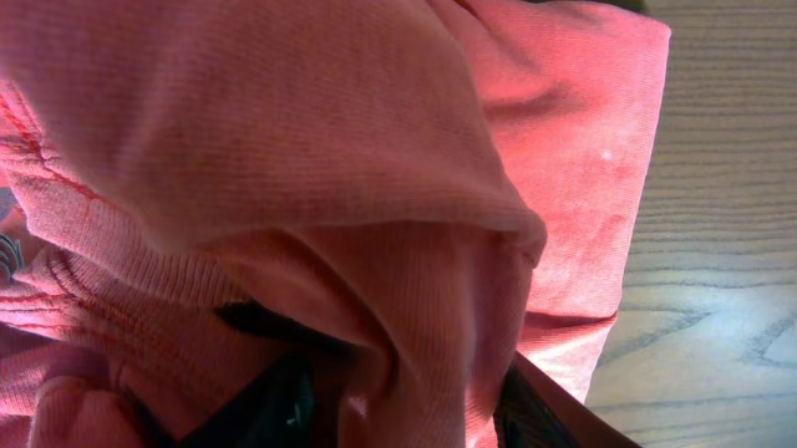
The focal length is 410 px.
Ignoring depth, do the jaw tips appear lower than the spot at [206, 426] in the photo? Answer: no
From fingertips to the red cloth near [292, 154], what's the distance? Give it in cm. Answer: roughly 5.5 cm
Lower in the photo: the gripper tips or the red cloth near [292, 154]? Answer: the gripper tips
